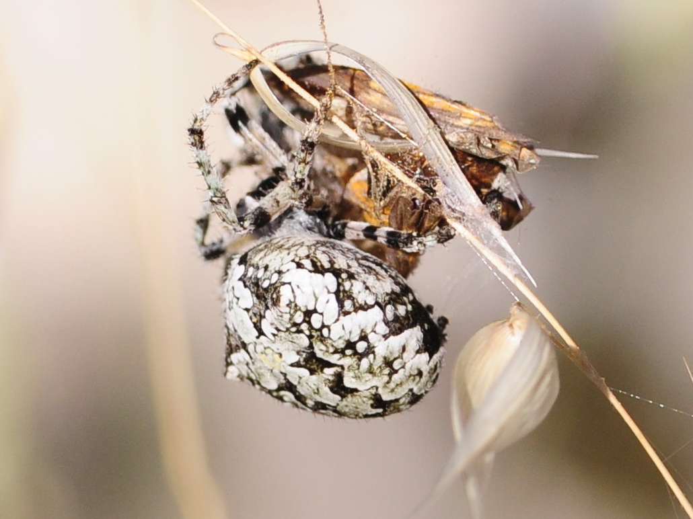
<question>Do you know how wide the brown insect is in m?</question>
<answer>Around 0.009 m, I'd say.</answer>
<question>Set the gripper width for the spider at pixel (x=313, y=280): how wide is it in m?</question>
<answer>Somewhere near 0.012 m.</answer>
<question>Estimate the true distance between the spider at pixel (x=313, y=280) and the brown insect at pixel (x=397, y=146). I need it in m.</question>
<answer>My estimate is 0.009 m.</answer>
